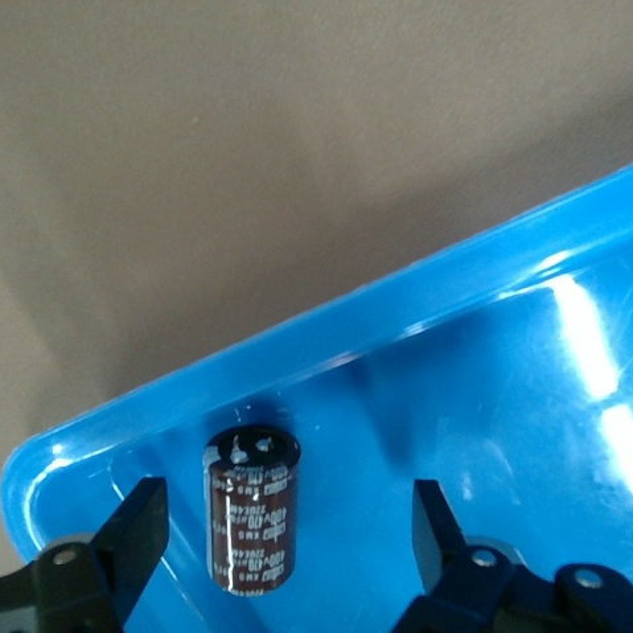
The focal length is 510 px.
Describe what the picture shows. A dark brown cylindrical capacitor with pale printed markings lies in a shiny blue plastic tray on a beige-brown surface, with two black gripper fingers at the bottom of the view.
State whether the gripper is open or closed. The gripper is open, with a wide gap between its fingers.
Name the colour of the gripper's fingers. Black
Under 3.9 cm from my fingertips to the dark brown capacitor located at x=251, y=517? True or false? true
